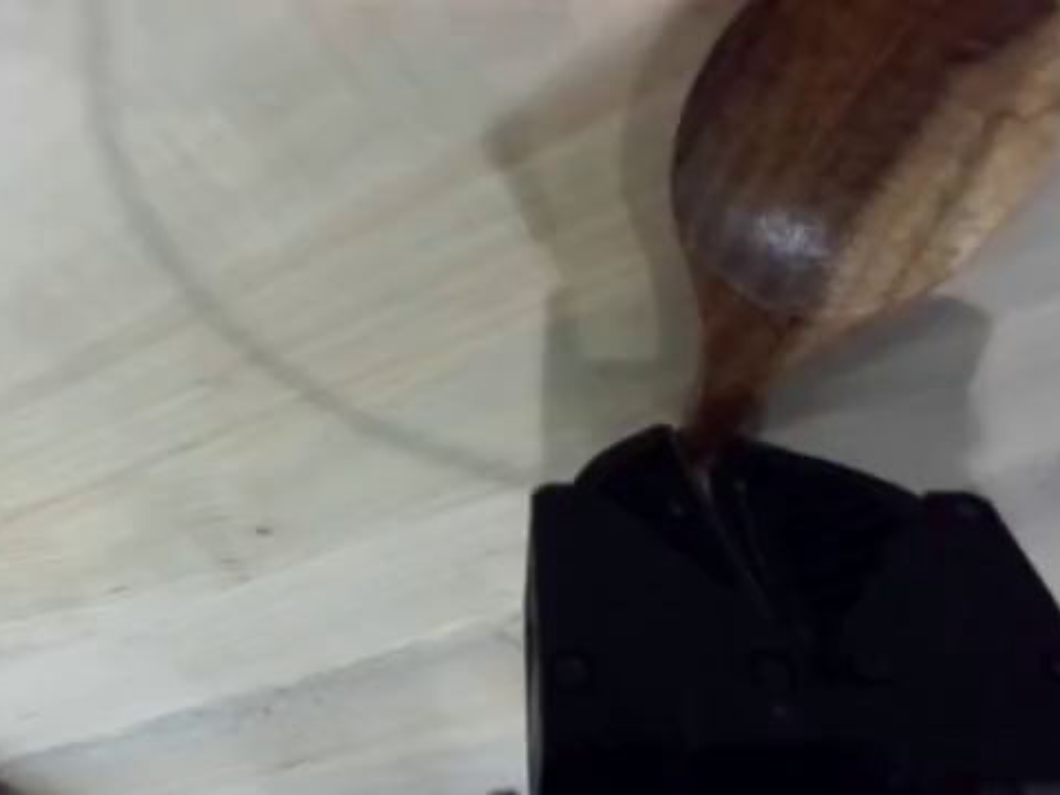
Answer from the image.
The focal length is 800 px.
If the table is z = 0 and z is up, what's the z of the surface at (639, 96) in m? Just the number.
0.000
